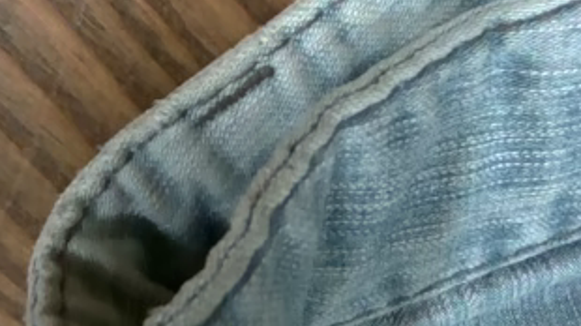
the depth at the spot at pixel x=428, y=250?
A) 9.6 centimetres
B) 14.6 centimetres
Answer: A
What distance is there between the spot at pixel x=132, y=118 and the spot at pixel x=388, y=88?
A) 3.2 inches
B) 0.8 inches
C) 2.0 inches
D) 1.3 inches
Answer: D
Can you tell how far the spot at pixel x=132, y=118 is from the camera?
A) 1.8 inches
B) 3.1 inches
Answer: B
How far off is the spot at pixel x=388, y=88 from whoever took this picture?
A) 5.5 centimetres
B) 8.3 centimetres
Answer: B
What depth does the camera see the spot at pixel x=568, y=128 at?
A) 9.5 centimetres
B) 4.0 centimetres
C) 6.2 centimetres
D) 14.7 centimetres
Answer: A
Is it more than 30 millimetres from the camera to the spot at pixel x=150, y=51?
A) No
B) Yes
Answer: B
